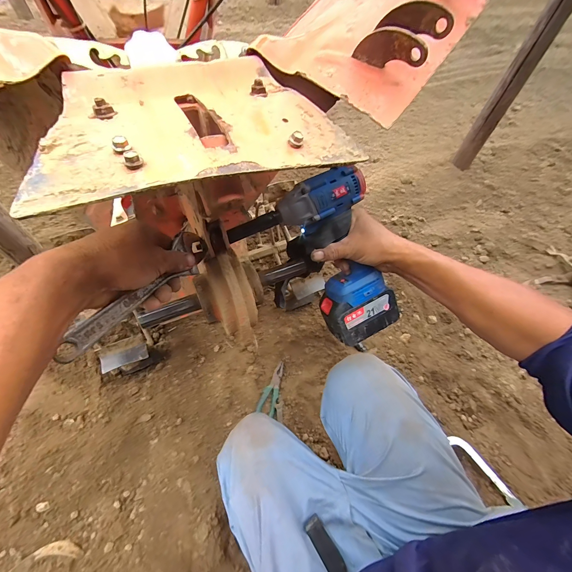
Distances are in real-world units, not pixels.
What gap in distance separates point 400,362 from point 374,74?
775 millimetres

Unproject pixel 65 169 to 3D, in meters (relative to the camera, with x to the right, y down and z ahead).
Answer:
(-0.129, -0.068, 0.162)

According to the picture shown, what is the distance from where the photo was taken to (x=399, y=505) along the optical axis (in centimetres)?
43.3

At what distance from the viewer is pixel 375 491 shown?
44.6cm

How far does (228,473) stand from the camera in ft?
1.87

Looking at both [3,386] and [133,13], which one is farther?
[133,13]

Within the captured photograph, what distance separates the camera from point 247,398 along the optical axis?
81.9 centimetres

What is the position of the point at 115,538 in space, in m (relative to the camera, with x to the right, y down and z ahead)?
(-0.353, 0.522, 0.574)

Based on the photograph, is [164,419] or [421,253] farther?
[164,419]

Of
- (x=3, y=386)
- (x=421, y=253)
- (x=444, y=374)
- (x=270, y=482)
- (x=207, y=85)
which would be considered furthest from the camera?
(x=444, y=374)

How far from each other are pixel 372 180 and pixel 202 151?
3.753 ft

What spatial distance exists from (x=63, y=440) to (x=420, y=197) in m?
1.41

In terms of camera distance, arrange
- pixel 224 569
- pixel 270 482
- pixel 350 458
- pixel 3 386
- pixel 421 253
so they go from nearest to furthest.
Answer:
pixel 3 386, pixel 421 253, pixel 350 458, pixel 270 482, pixel 224 569

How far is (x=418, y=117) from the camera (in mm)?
1383

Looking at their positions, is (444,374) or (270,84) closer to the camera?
(270,84)

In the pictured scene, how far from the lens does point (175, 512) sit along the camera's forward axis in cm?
63.9

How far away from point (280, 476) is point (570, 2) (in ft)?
5.11

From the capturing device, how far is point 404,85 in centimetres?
23.0

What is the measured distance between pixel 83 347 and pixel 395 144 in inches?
61.36

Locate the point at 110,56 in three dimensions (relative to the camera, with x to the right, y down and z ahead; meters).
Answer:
(-0.213, -0.277, 0.336)

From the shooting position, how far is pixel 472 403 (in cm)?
82.3

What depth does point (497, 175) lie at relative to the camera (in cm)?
131.1

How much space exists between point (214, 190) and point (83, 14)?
1.903 feet
